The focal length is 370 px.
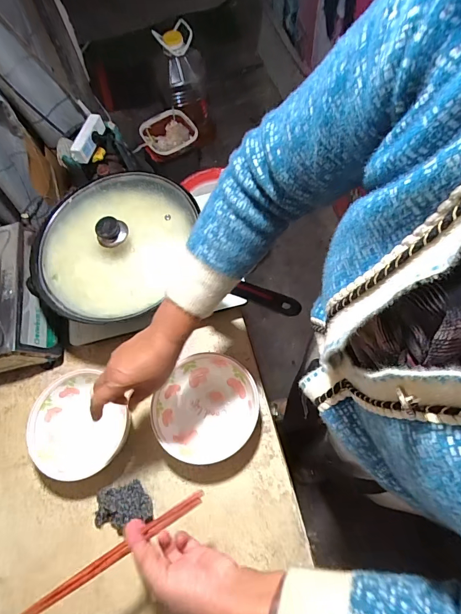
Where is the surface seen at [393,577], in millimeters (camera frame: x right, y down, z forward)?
(154, 255, 350)

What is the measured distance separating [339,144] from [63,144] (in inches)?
42.06

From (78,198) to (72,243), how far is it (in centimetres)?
9.8

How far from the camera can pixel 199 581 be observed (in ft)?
1.229

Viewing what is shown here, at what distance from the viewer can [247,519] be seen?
58.1 centimetres

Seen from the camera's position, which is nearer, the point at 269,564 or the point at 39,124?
the point at 269,564

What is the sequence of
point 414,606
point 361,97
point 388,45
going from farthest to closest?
point 414,606, point 361,97, point 388,45

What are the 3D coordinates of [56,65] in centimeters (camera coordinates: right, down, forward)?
(-73.7, -102.5, 156.5)

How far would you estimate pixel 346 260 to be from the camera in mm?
291

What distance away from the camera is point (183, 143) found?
5.289 feet

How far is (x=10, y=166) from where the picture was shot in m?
0.886

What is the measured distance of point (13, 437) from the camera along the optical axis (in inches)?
26.77

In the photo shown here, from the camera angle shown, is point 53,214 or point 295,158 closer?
point 295,158

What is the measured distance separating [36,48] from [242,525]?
172.0cm

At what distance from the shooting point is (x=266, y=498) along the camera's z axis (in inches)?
23.21

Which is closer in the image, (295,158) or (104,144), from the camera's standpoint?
(295,158)

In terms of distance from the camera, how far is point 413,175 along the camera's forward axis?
21.3 cm

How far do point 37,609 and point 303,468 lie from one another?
0.979 metres

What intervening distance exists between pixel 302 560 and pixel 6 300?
66.5 cm

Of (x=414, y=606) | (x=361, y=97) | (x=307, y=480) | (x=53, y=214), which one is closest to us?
(x=361, y=97)

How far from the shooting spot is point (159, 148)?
1.617 metres

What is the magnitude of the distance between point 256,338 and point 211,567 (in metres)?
0.956

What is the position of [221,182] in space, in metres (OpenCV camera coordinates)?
(-0.010, -0.141, 0.418)
